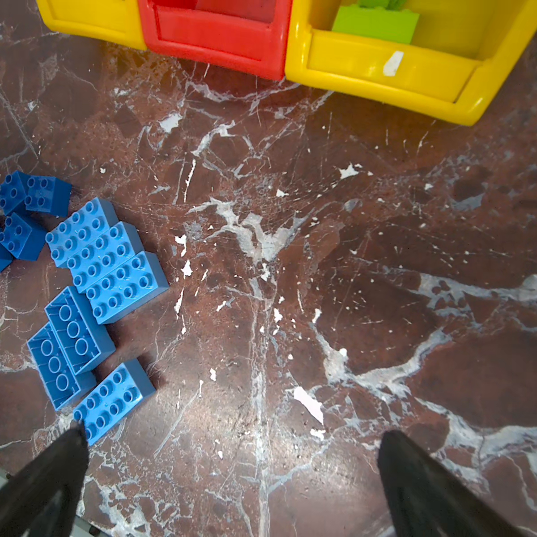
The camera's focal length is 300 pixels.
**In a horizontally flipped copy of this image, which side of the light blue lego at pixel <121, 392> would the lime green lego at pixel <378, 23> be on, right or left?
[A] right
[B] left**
B

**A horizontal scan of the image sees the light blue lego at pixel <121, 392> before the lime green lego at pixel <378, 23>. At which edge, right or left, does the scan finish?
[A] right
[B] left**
A

